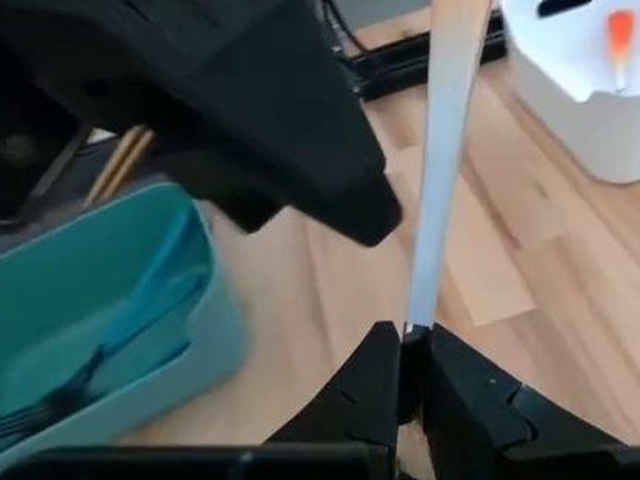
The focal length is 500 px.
Tell me the distance from the viewpoint to pixel (x=194, y=174).
approximately 15.2 cm

Compared with pixel (x=563, y=440), is pixel (x=610, y=108) closer to the camera?
no

I want to know how far pixel (x=522, y=328) is from the camera.
approximately 29.7 cm

Check if pixel (x=259, y=51) is closer to camera than pixel (x=408, y=266).
yes

Length of the straight line joining pixel (x=279, y=90) and pixel (x=563, y=440)?
approximately 7.3 cm

How far apart are pixel (x=522, y=328) and pixel (x=194, y=174) in real space, point to point?
approximately 23.0 cm

Find the distance between pixel (x=279, y=90) and the camera.
approximately 9.3 cm

How far are pixel (x=259, y=51) and pixel (x=610, y=108) from each other?
approximately 30.6 cm

